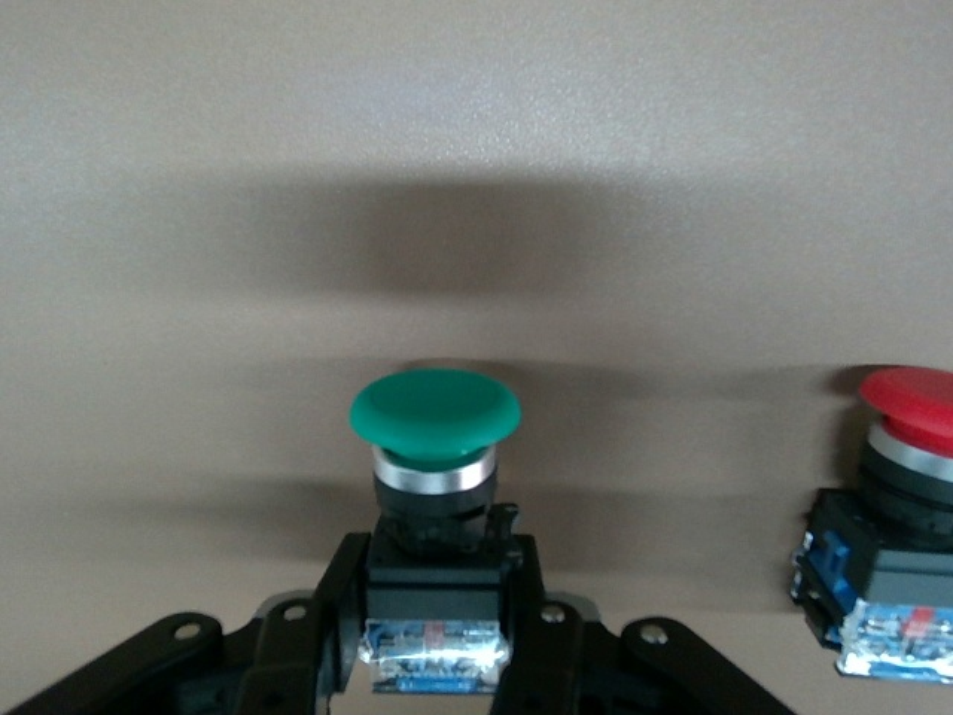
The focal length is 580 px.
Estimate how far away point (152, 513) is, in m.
0.18
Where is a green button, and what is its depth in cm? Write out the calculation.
Pixel: (432, 417)
Endpoints: (350, 420), (518, 420)
Apparent size = 518 - 350 = 168 px
True size ~ 3.8 cm
Distance from the camera = focal length * true size / apparent size = 580 * 3.8 / 168 = 13.1 cm
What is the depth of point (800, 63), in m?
0.14
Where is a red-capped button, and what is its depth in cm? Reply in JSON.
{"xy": [912, 395], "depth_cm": 13.6}
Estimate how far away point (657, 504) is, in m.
0.17
